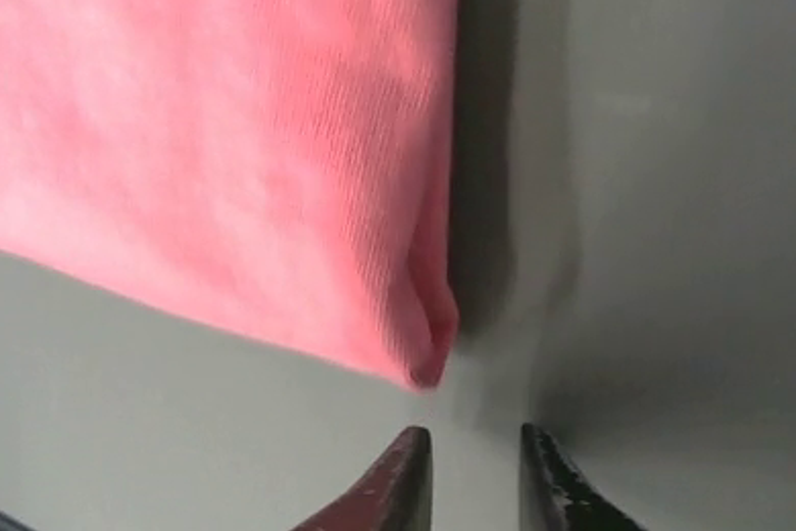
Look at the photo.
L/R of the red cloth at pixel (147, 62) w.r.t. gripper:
Left.
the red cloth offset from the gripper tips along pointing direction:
4.5 centimetres.
